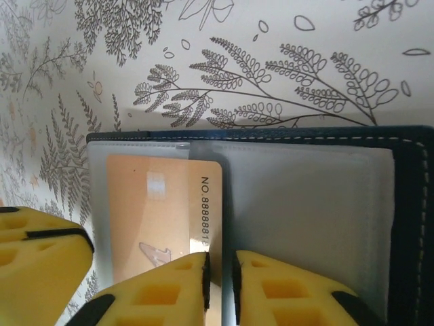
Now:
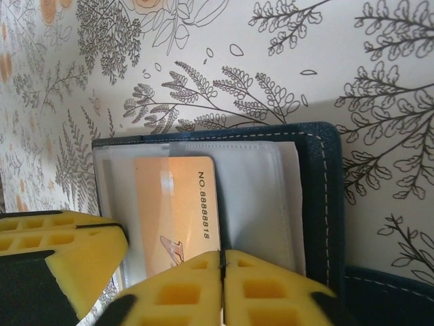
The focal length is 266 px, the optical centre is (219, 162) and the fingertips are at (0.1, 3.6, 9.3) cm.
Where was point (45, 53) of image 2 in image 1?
[30, 29]
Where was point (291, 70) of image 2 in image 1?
[389, 49]
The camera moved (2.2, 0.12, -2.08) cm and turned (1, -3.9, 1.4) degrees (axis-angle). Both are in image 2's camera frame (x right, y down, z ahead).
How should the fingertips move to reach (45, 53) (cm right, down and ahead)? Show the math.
Same point in image 1: (30, 29)
Lens distortion: small
Without the rotation = (30, 29) rotated by (-1, 3.9, -1.4) degrees = (54, 45)
Shift in x = 54 - 45 = 9 px, too small to triangulate
Estimated depth ≈ 23.5 cm
Right of the camera ≈ -15.6 cm
Down from the camera ≈ -9.8 cm
Offset = (right, down, depth) - fingertips = (-15.6, -9.8, 23.5) - (0.1, 3.6, 9.3) = (-15.7, -13.4, 14.2) cm
Between the fingers? no
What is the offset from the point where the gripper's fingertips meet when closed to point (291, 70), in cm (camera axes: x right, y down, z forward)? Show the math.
Same point in image 1: (389, 49)
Lens distortion: small
Without the rotation = (389, 49) rotated by (-1, 3.9, -1.4) degrees = (411, 45)
Shift in x = 411 - 291 = 120 px
Pixels from centre = 411 - 219 = 192 px
Depth = (focal length × move right - pixels from centre × move ahead) / shift = (266 × 2.2 - 192 × (-2.08)) / 120 = (585.2 - (-399.36)) / 120 = 984.56 / 120 = 8.2 cm
Right of the camera = (x - centre x) × depth / focal length = (291 - 219) × 8.2 / 266 = 2.2 cm
Down from the camera = (y - centre y) × depth / focal length = (70 - 162) × 8.2 / 266 = -2.8 cm
Offset = (right, down, depth) - fingertips = (2.2, -2.8, 8.2) - (0.1, 3.6, 9.3) = (2.1, -6.4, -1.1) cm
Between the fingers? no
